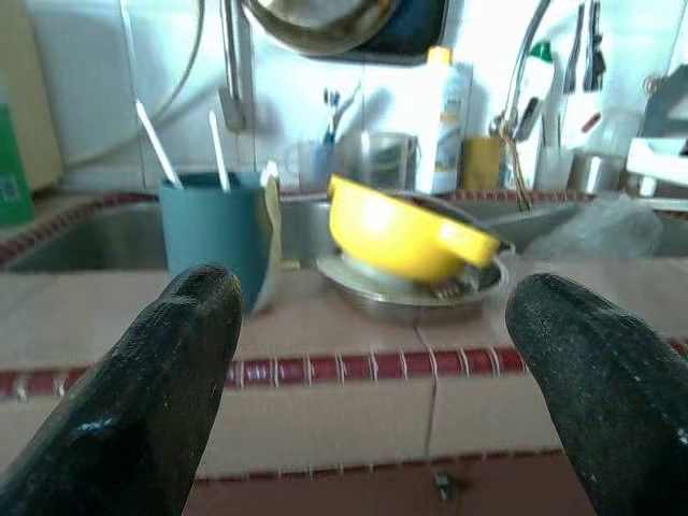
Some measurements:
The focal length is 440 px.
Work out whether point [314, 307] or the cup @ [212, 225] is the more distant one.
Point [314, 307] is farther.
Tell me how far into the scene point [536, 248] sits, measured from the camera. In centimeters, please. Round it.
The camera is 73cm from point [536, 248].
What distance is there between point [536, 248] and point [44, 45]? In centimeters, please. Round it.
Just about 85cm.
